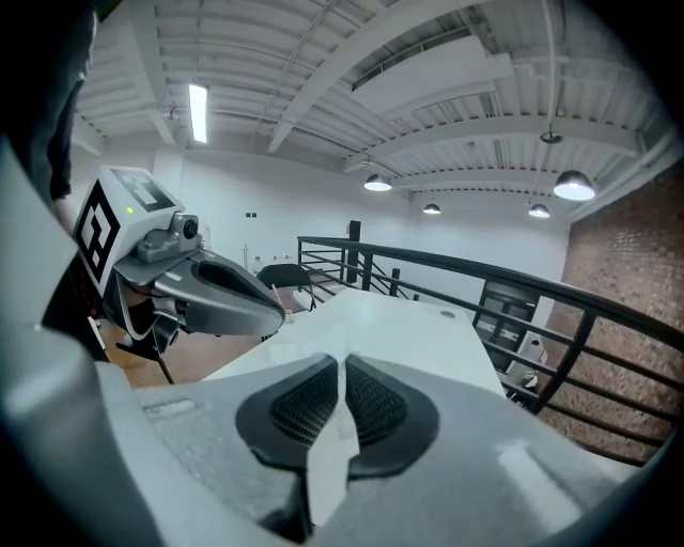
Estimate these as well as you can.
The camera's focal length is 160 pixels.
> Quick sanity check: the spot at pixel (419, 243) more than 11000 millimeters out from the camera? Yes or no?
No.
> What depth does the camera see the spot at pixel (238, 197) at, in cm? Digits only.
268.7
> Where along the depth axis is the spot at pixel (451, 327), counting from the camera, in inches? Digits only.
20.3
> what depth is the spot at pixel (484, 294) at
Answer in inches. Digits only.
167.2
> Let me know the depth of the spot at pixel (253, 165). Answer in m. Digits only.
2.649
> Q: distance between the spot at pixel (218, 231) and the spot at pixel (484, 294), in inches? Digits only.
288.2
